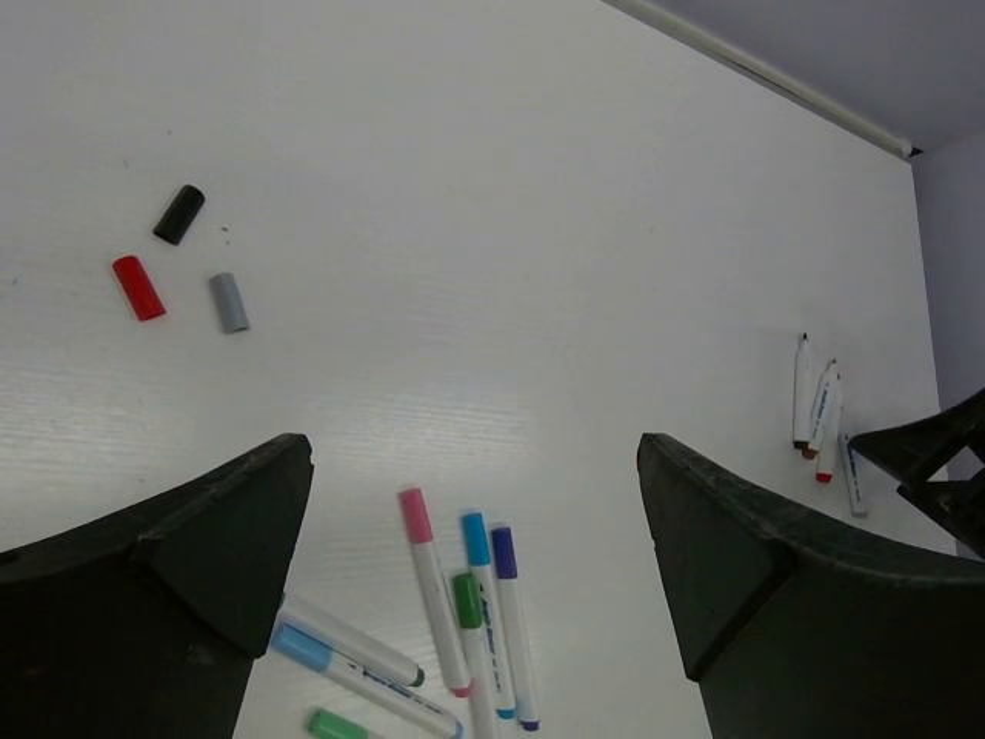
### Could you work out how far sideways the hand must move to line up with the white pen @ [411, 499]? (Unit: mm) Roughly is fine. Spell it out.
Left forty-three millimetres

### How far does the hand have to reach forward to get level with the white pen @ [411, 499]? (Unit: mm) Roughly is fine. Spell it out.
Eighty-two millimetres

